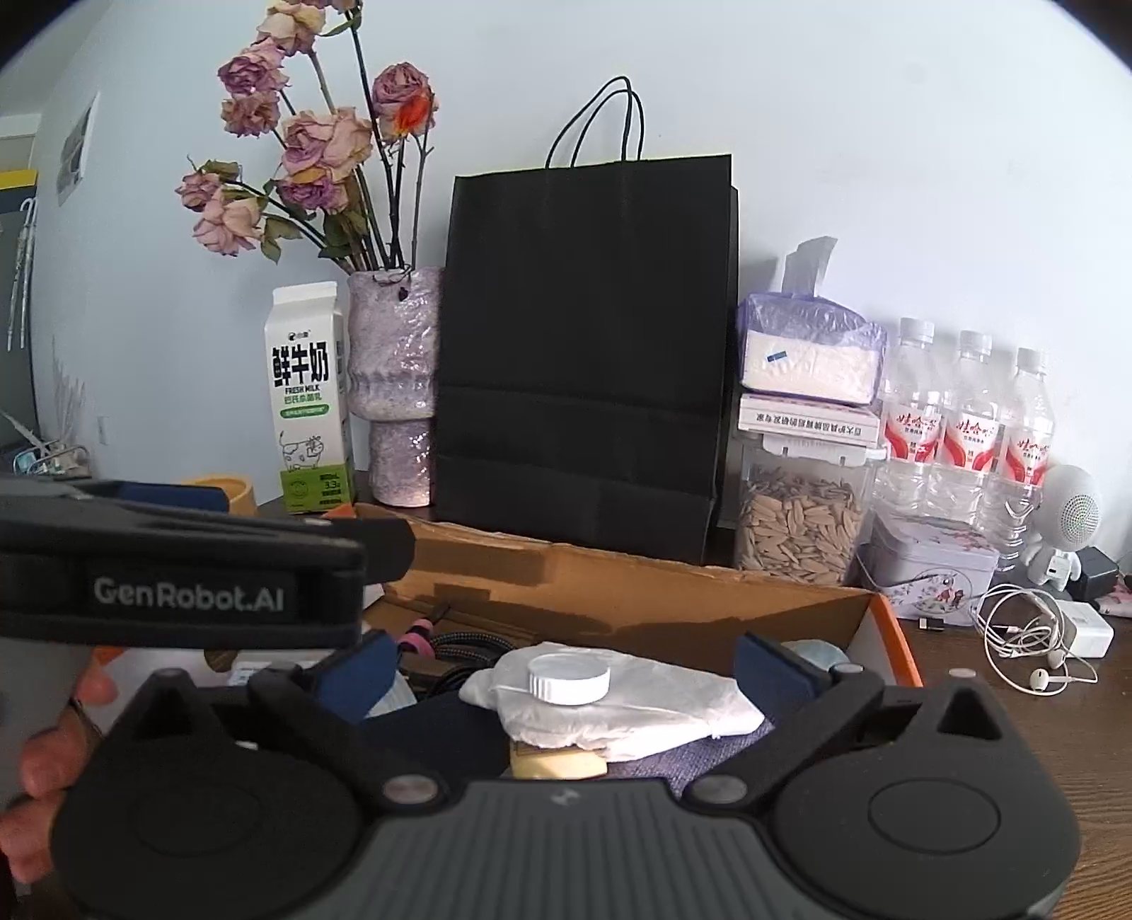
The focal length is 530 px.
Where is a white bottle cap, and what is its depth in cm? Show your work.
Pixel: (570, 678)
Endpoints: (528, 680), (610, 678)
Size in pixels = sqrt((610 - 528)^2 + (680 - 678)^2) = 82 px
True size ≈ 2.9 cm
Distance from the camera = focal length * true size / size in pixels = 530 * 2.9 / 82 = 18.7 cm
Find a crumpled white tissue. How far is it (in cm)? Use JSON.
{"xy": [637, 701], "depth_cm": 17.2}
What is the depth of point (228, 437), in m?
0.785
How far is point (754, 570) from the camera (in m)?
0.394
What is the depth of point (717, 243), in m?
0.327
